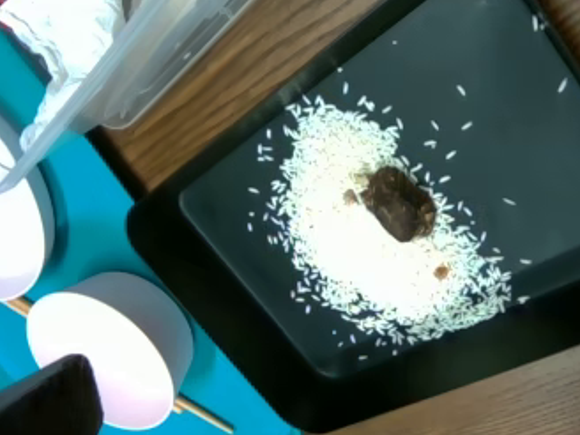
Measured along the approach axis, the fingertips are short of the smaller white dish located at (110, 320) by 8.9 in.
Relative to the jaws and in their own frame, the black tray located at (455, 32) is 1.5 in right, 0.8 in up and 8.1 in forward.
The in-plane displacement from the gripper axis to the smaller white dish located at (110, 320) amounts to 6.7 in left and 6.6 in down.
